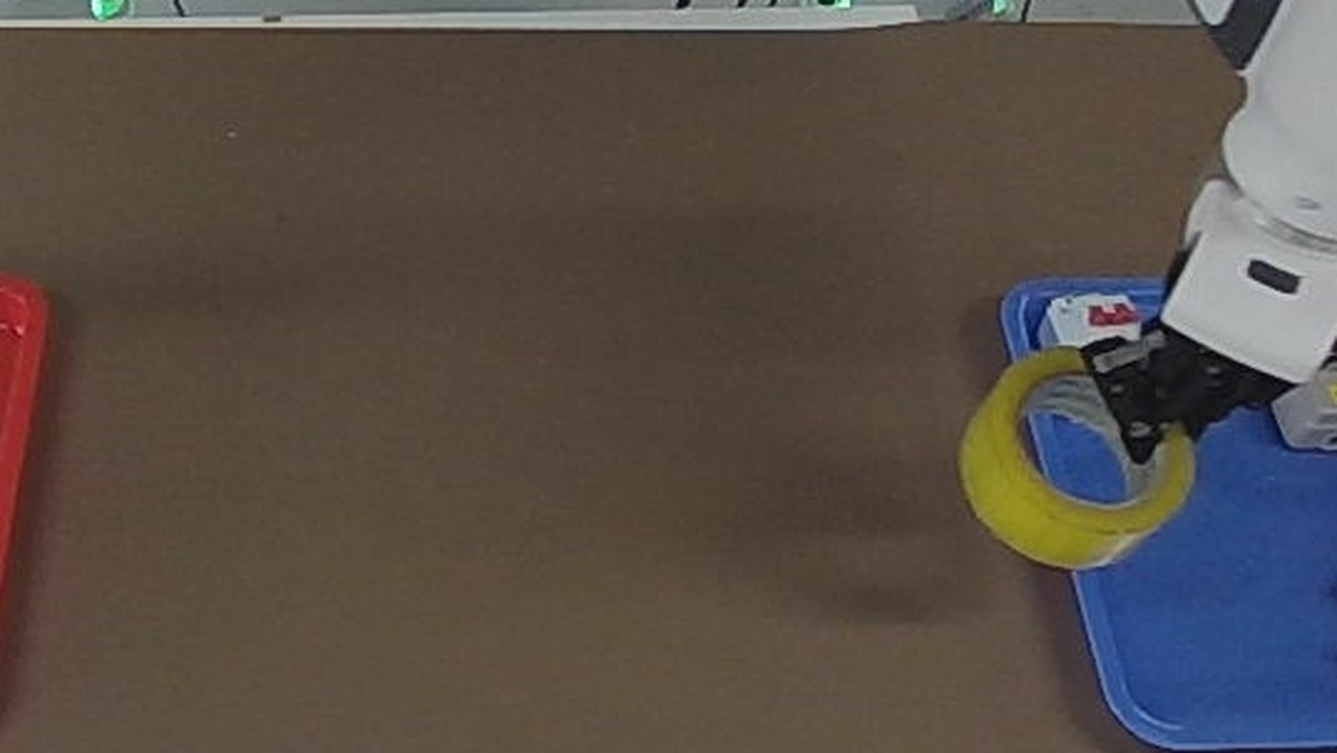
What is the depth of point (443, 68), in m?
1.22
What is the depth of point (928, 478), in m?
1.01
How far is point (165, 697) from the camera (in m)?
0.91
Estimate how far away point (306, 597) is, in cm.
94.9
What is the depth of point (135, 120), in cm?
118.1
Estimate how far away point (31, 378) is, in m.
1.02
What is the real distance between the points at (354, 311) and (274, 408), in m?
0.10
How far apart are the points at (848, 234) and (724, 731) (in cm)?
40.3
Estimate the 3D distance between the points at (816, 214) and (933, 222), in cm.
8.6
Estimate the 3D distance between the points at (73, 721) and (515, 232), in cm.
46.1
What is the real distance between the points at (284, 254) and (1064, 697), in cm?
59.7
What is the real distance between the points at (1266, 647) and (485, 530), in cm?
48.6
